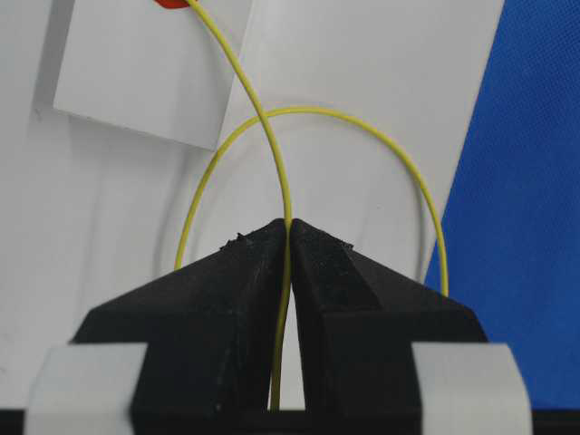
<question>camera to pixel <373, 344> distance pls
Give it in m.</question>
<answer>about 0.071 meters</answer>
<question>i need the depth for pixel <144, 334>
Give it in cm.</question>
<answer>about 7.2 centimeters</answer>
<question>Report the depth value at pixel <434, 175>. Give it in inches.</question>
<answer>about 8.6 inches</answer>
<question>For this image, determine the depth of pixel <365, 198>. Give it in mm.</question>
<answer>about 216 millimeters</answer>
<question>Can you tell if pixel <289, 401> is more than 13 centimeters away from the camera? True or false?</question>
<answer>true</answer>
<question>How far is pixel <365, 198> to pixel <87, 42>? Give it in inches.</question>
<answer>about 4.3 inches</answer>
